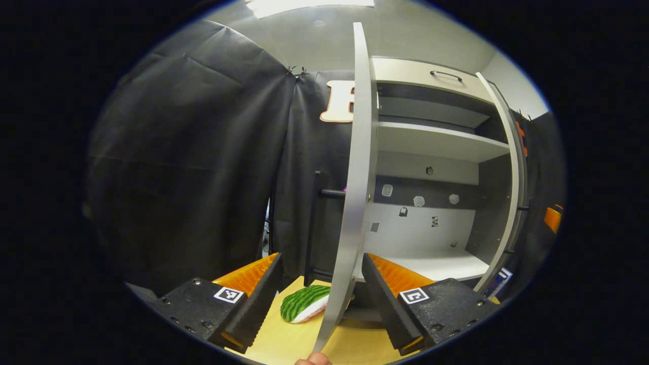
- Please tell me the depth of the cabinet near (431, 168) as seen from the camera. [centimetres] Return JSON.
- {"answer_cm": 54.4}
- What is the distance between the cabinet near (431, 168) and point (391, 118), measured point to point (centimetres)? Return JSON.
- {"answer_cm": 28.8}
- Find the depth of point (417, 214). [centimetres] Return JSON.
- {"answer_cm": 55.2}
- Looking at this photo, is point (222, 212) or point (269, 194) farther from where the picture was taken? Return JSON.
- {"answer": "point (269, 194)"}
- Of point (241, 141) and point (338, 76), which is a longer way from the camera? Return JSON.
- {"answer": "point (338, 76)"}
